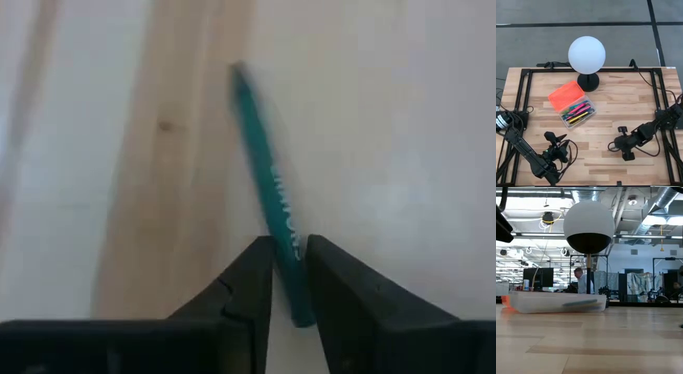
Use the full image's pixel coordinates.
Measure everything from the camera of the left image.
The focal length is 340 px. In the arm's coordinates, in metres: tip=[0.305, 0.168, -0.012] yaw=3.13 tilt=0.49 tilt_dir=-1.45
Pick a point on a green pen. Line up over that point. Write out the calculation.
Green pen: pixel (268, 189)
Spot straight below the gripper: (291, 250)
Error right in the image ~ -0.007 m
Error up in the image ~ 0.020 m
Image right, in the arm's axes = (cos(yaw), sin(yaw)) = (cos(3.13), sin(3.13)) = (-1.000, 0.012)
Image up, in the arm's axes = (-sin(yaw), cos(yaw)) = (-0.012, -1.000)
Move = error right * image right + error up * image up = -0.007 * (-1.000, 0.012) + 0.020 * (-0.012, -1.000) = (0.007, -0.020) m
New position = tip + move = (0.305, 0.168) + (0.007, -0.020) = (0.312, 0.148) m
Length of the move = sqrt(0.007**2 + (-0.020)**2) = 0.021 m
Lined up before the move (within 0.02 m)? 0.021 >= 0.02, so no
